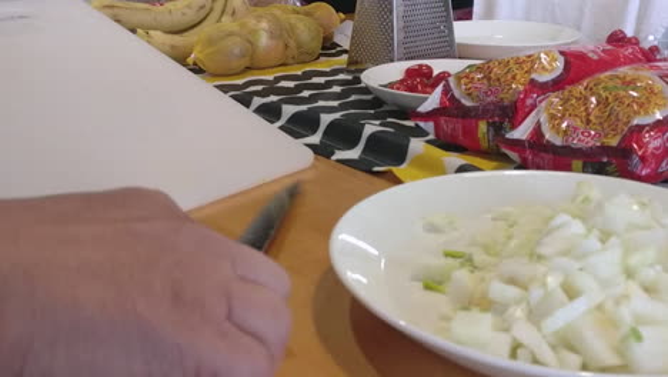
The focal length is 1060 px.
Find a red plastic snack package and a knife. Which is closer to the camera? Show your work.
Red plastic snack package: at (513, 90), depth ≈ 108.1 cm
Knife: at (269, 219), depth ≈ 94.6 cm
Comparison: 94.6 < 108.1
Closer to the camera: knife
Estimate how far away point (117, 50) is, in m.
1.087
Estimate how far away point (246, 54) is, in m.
1.456
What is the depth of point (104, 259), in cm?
68.1
